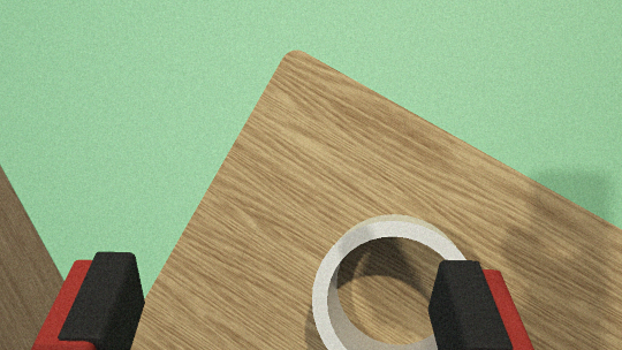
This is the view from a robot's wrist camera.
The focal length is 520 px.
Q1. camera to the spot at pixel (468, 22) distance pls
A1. about 33.3 cm

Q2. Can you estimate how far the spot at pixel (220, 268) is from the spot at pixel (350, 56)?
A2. about 17.1 cm

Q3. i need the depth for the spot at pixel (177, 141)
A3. about 36.6 cm

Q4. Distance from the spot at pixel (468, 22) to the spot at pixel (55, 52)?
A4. about 29.7 cm

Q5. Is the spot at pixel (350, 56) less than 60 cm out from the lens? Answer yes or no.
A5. yes

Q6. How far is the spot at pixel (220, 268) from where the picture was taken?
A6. about 36.0 cm

